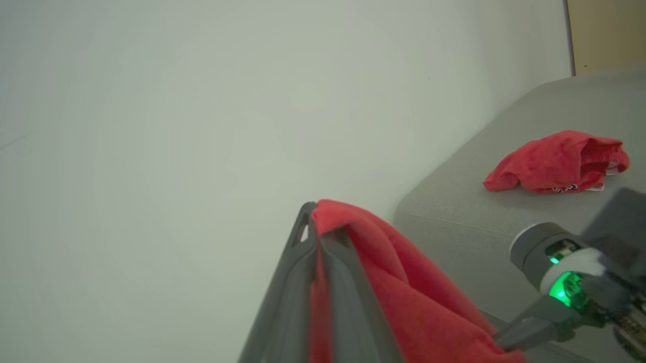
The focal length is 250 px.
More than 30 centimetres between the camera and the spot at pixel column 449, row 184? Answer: Yep
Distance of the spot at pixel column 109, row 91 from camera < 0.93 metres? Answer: Yep
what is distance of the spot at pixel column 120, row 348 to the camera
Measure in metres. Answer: 0.458 metres
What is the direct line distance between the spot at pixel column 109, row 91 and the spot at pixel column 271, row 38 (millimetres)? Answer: 321 millimetres
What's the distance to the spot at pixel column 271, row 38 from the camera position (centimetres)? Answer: 53.4 centimetres
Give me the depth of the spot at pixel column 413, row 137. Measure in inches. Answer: 30.8 inches
